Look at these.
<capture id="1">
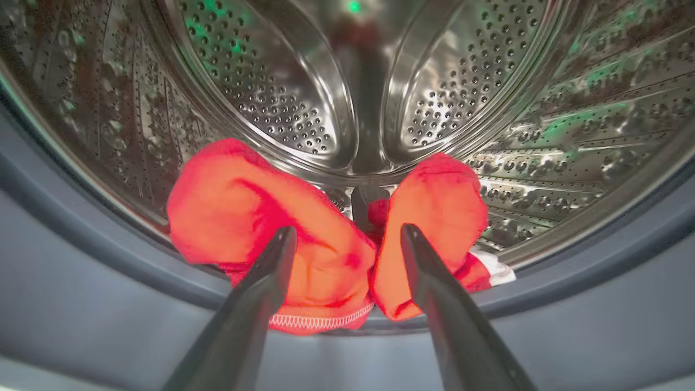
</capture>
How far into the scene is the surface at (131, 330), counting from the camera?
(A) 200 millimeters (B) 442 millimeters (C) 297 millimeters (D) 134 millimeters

D

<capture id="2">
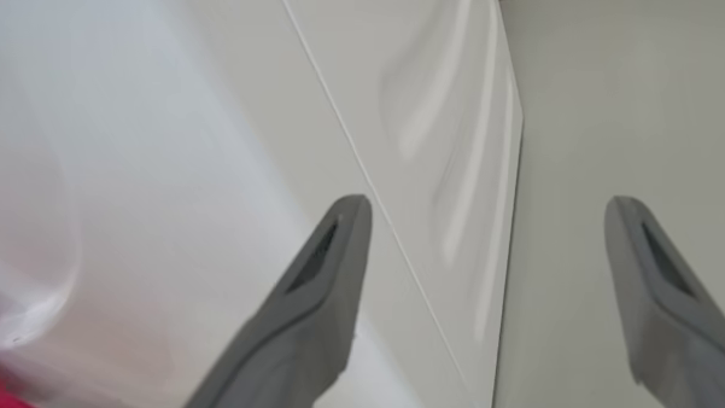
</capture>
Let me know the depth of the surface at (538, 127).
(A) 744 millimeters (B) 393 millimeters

A

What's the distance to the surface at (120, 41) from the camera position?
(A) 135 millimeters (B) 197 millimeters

B

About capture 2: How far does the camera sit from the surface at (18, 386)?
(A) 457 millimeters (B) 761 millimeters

A

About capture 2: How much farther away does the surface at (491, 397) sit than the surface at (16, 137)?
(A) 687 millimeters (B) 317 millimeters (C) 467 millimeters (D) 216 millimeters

D

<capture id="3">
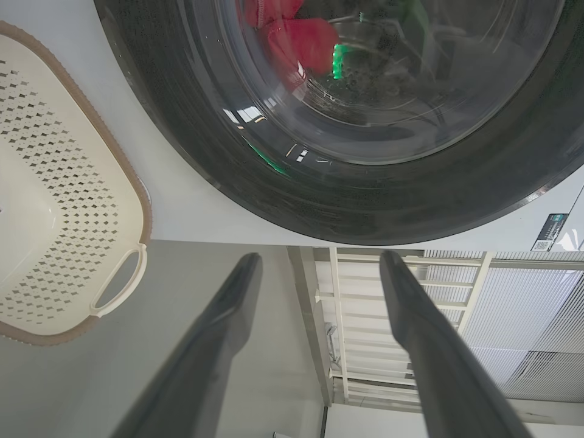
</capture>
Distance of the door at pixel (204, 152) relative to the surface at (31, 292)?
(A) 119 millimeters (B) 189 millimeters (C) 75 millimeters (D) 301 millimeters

D

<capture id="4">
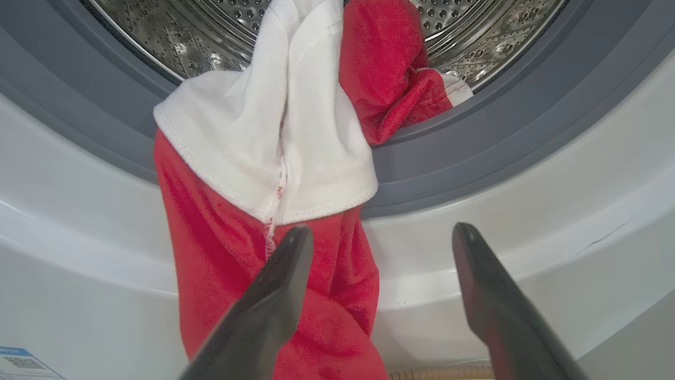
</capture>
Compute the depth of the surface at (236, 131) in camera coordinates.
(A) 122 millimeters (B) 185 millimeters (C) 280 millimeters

B

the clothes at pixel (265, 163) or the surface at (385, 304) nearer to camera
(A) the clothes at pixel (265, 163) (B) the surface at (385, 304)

A

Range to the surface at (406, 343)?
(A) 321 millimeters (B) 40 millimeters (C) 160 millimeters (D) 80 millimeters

A

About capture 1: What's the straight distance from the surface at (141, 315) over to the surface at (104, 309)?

18 millimeters.

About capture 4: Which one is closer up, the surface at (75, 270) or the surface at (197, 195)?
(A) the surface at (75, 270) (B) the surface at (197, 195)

B

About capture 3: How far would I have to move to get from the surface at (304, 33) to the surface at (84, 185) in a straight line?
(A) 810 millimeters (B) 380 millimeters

B

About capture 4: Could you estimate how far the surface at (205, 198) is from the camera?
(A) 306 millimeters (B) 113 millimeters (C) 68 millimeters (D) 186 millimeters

D

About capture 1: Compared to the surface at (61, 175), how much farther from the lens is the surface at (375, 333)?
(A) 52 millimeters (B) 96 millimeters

A

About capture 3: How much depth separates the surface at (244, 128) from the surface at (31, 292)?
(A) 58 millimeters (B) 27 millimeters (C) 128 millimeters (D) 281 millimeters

A

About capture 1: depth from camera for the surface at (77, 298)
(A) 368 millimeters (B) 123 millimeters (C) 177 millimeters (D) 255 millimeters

B

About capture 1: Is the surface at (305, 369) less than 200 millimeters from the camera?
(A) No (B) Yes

B

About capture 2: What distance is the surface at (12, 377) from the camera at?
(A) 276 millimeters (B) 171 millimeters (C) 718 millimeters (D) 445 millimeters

D

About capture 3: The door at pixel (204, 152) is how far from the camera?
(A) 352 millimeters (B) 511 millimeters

A

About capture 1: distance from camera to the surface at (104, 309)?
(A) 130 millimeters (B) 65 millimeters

A

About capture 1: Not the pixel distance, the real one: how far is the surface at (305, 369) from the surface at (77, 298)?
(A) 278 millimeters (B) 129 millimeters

B

